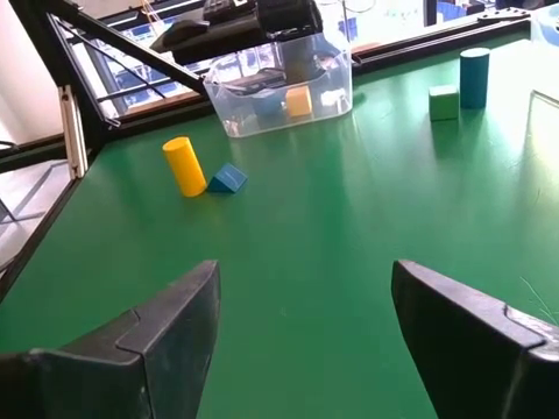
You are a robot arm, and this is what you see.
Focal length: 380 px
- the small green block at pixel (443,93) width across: 3.3 centimeters
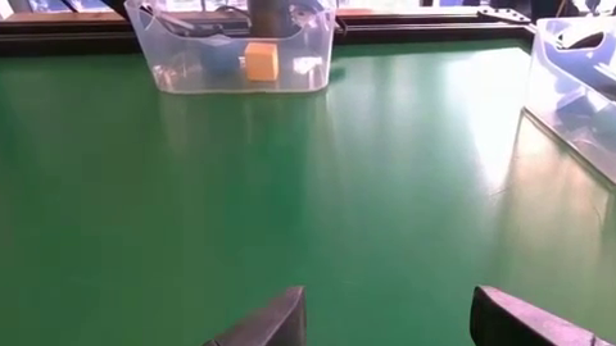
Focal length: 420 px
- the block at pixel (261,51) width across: 3.2 centimeters
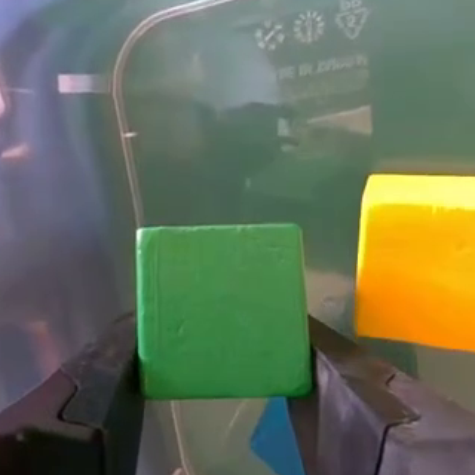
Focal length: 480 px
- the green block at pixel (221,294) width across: 2.8 centimeters
